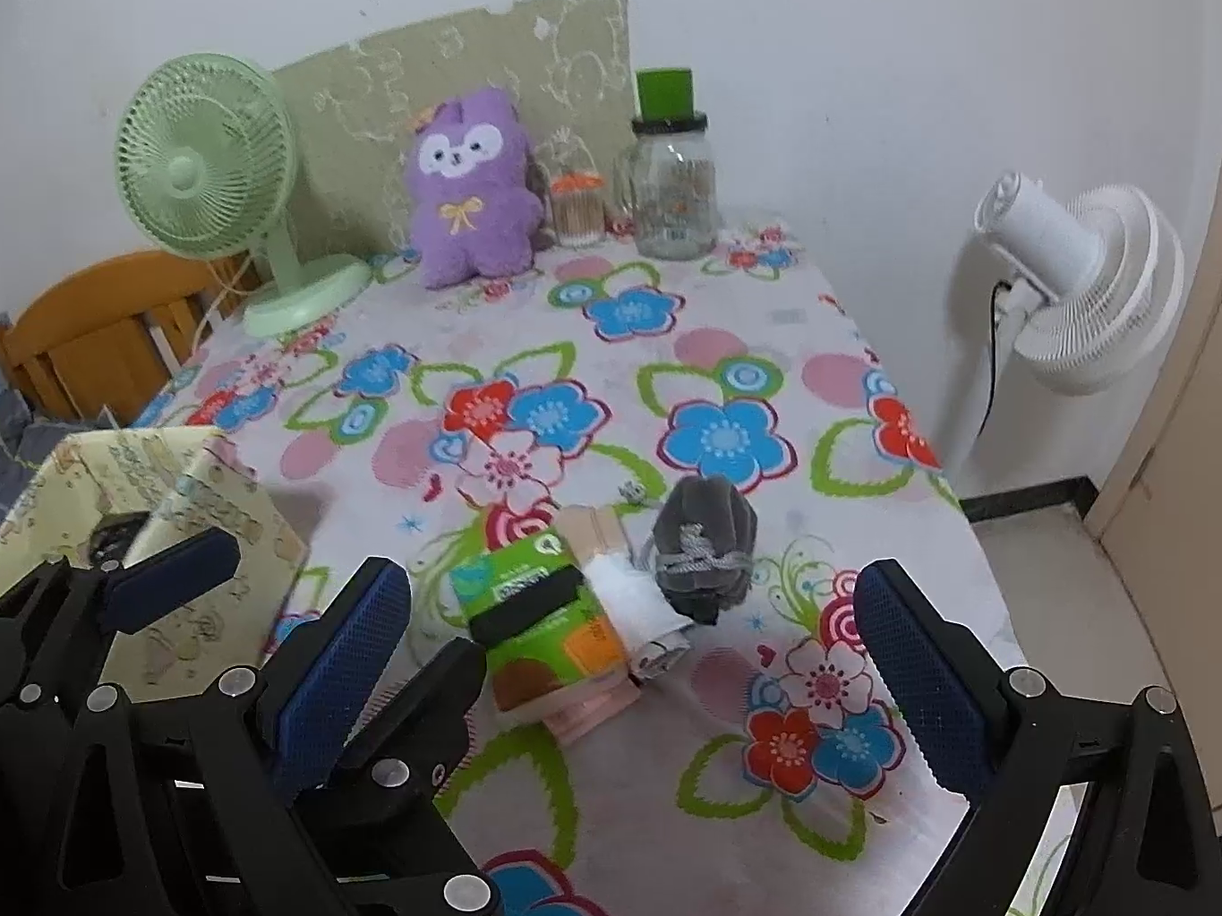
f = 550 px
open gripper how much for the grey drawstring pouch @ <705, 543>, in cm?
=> 4.6 centimetres.
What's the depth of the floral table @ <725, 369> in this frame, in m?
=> 0.381 metres.
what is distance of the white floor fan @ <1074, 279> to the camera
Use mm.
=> 475 millimetres.
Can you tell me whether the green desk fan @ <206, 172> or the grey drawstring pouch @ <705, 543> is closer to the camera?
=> The grey drawstring pouch.
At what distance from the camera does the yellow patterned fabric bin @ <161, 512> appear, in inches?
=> 6.8 inches.
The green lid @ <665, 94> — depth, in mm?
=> 440 millimetres.
